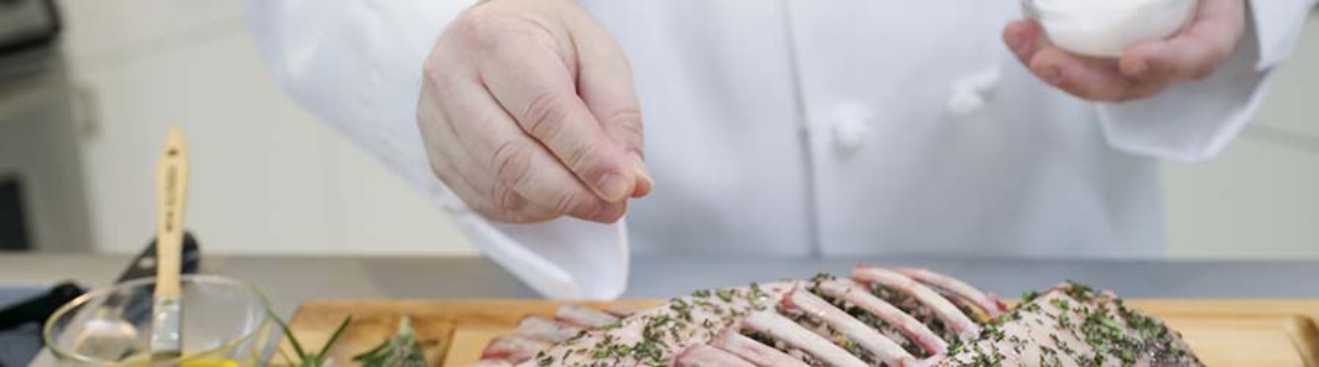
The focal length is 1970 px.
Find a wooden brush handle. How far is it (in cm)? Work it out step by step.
Location: (170, 213)
Opposite edges: (166, 295), (175, 128)
Apparent span = √((175 − 166)² + (295 − 128)²) = 167 px
True span ≈ 10.5 cm
Depth = focal length × true span / apparent span = 1970 × 10.5 / 167 = 123.9 cm
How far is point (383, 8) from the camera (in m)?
1.187
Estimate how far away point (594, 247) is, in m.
1.207
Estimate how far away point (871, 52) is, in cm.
135.6
